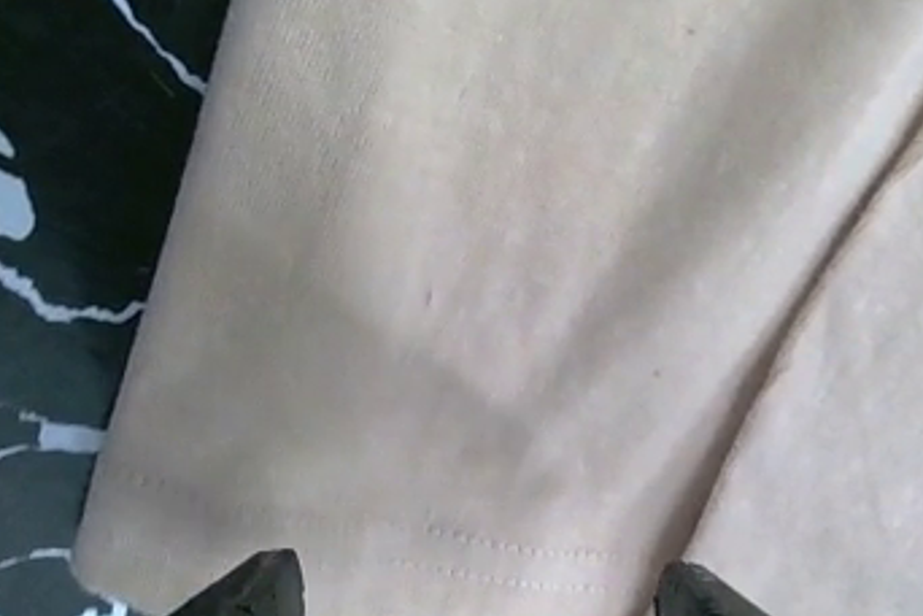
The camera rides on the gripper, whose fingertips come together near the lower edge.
Query: How far is the stitched hem at [492, 536] beyond where the jaws currently end, along the gripper axis? Answer in a sentence.
Result: Projected onto the approach axis, the distance from the fingertips to the stitched hem at [492, 536] comes to 2.8 centimeters.
